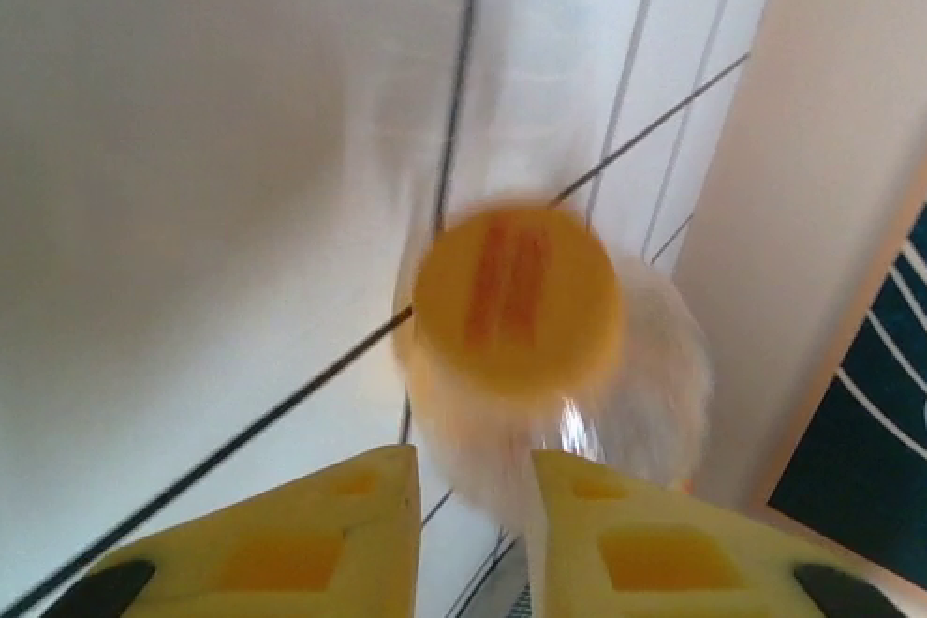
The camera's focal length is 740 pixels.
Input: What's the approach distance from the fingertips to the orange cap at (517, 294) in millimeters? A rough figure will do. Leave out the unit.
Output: 44
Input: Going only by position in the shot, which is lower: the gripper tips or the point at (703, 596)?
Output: the point at (703, 596)
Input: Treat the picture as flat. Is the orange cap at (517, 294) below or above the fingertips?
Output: above
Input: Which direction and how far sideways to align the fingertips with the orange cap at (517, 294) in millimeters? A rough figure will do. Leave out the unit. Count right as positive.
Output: 9
